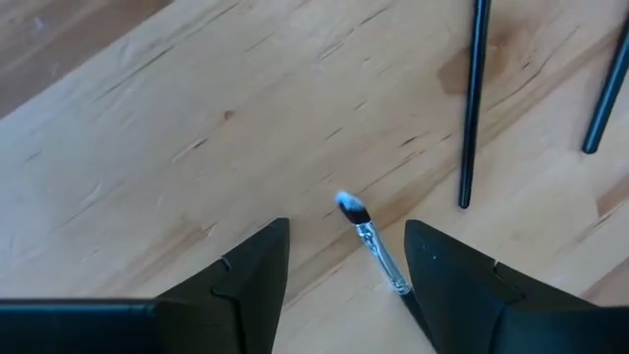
Q: lateral delta fingertips to the paintbrush @ (371, 242)
In meters, please. Digits only. Count right as positive.
A: +0.011
Q: Determine the axial distance between the fingertips and the paintbrush @ (371, 242). In meters, please. Digits only.
A: 0.010
